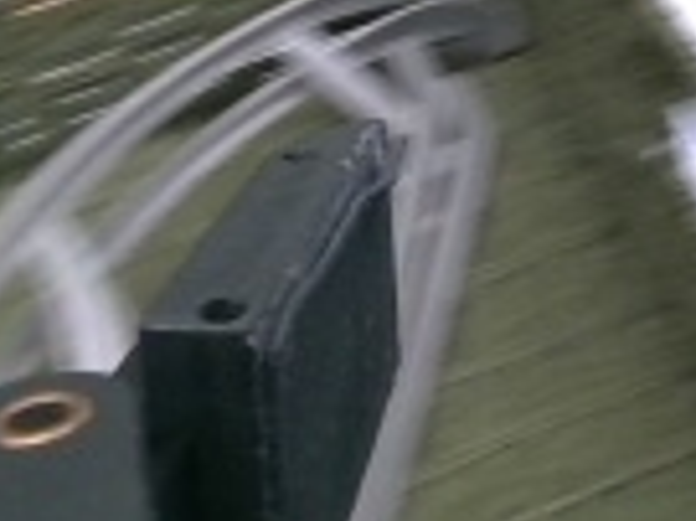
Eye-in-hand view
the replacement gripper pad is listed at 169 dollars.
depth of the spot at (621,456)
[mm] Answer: Roughly 287 millimetres.
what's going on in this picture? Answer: a blurry close-up of a dark block-shaped gripper part by a pale grey curved frame, over a greenish surface with streaky lines.
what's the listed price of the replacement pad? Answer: 169 dollars
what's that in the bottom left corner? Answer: a dark grey part with a copper-coloured ring around a hole
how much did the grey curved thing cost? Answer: can't tell from the photo
